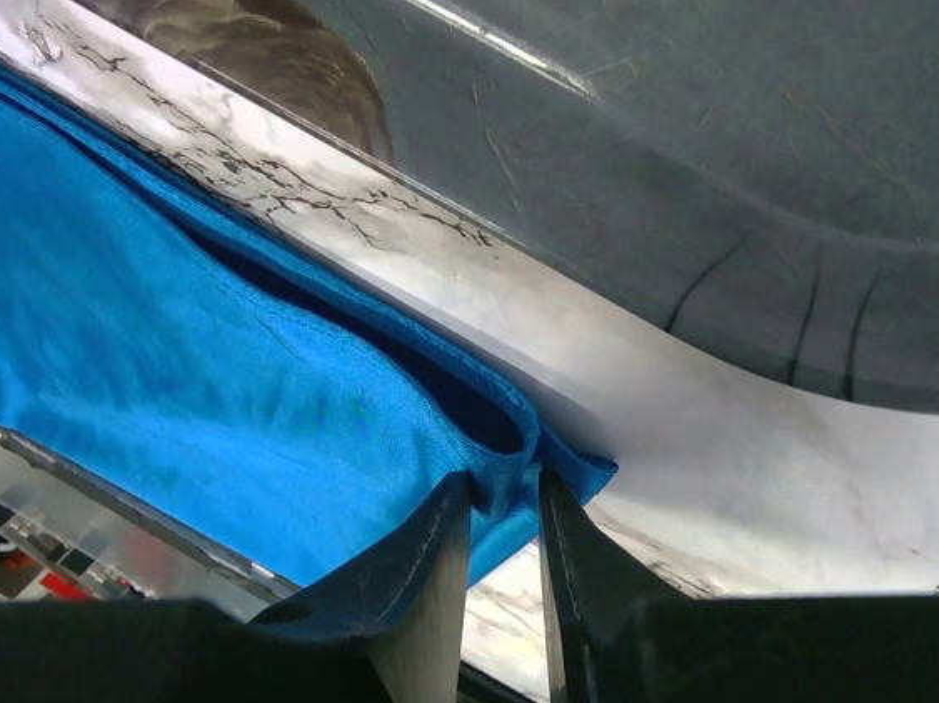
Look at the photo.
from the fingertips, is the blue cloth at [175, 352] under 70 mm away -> no
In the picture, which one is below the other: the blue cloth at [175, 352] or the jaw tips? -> the jaw tips
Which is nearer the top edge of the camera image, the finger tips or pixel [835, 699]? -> the finger tips
